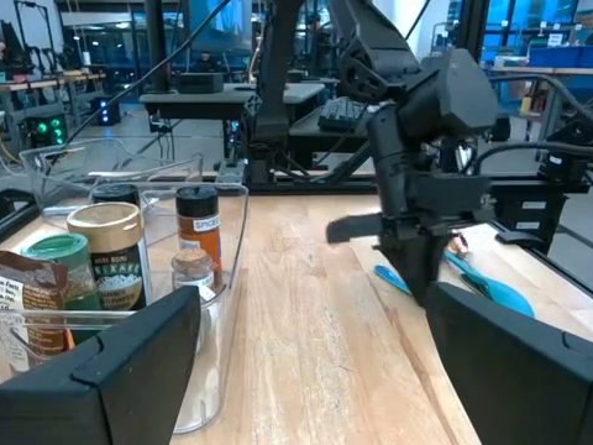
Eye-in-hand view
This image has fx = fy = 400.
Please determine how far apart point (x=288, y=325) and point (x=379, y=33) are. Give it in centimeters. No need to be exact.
About 31 cm.

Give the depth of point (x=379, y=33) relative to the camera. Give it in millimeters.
425 mm, roughly.

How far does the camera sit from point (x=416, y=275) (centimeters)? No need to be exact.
Close to 41 cm.

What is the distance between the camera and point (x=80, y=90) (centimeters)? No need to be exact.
Point (x=80, y=90) sits about 471 cm away.

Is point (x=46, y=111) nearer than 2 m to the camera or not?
No.

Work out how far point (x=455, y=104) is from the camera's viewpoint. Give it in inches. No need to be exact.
13 in.

